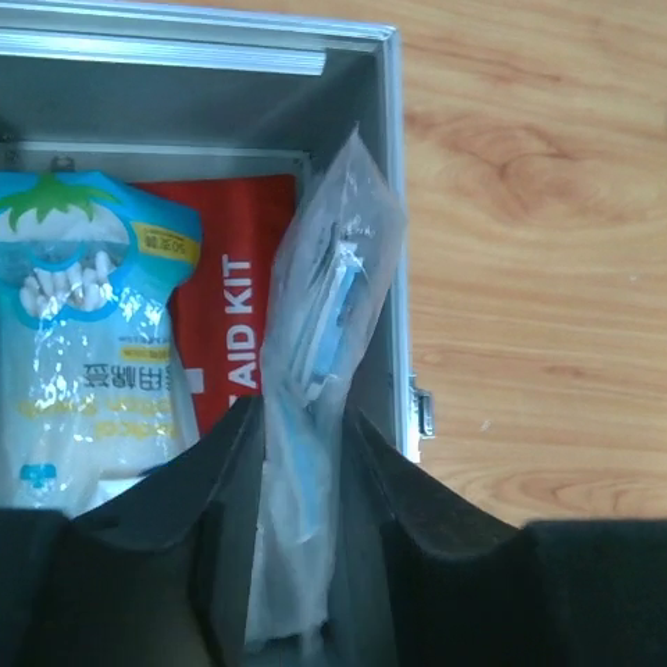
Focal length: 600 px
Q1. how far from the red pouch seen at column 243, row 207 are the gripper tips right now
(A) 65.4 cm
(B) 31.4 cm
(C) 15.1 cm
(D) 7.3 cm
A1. C

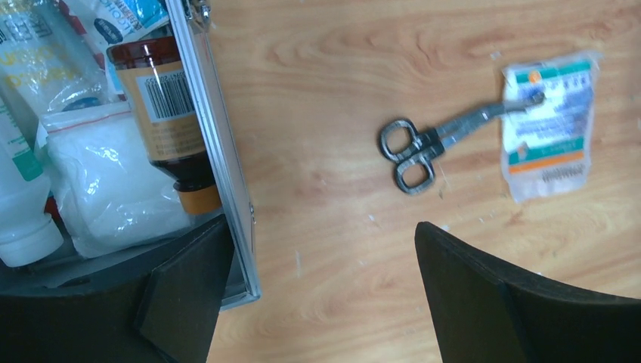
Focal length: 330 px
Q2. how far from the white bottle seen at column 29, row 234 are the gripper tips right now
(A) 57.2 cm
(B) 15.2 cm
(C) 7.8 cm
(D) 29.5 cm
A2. B

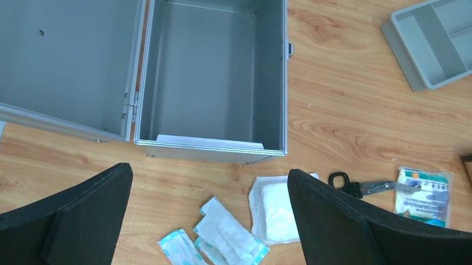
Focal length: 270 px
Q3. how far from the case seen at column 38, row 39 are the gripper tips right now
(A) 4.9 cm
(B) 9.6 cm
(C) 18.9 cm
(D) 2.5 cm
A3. C

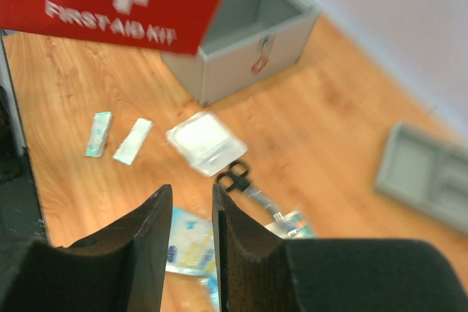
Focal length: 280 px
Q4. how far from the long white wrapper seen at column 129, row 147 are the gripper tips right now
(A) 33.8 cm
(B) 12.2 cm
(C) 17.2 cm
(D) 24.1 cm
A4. A

